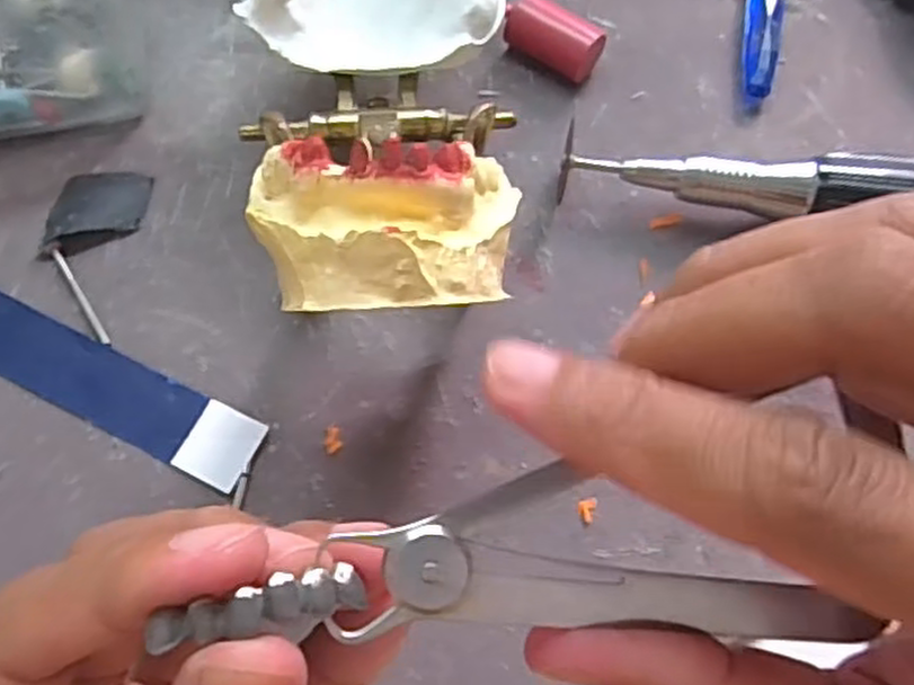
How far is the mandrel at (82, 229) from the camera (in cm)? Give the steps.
Edge pixels: (143, 173), (98, 341)
Actual size ≈ 5.2 cm
Size in the image = √((143 - 98)² + (341 - 173)²) = 174 px
Focal length ≈ 820 px
Distance from the camera = focal length × actual size / size in the image = 820 × 5.2 / 174 = 24.5 cm
